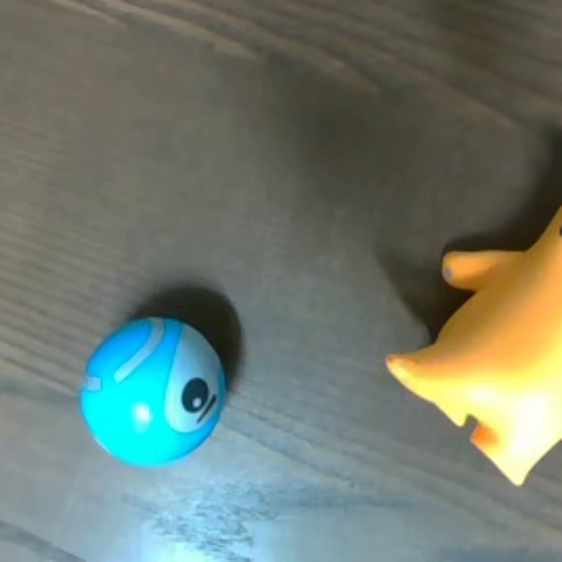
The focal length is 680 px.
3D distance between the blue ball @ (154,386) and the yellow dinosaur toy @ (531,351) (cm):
14.4
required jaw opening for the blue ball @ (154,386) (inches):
2.2
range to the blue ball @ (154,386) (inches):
10.3
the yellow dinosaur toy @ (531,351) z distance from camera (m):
0.257
